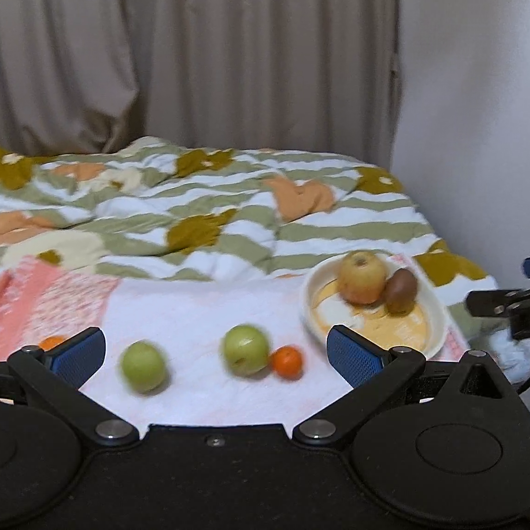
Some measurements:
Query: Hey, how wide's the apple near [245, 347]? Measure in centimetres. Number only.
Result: 5.0
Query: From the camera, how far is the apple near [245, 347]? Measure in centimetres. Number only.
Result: 34.6
